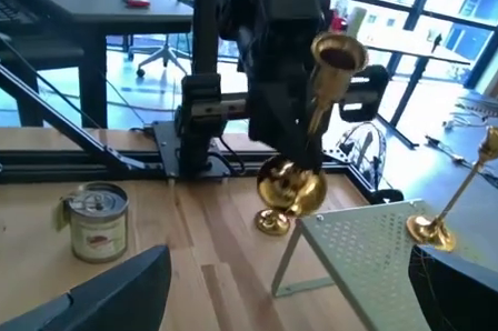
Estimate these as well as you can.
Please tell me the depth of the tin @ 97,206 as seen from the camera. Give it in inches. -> 19 in
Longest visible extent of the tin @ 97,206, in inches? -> 4 in
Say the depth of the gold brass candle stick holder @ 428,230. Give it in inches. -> 18 in
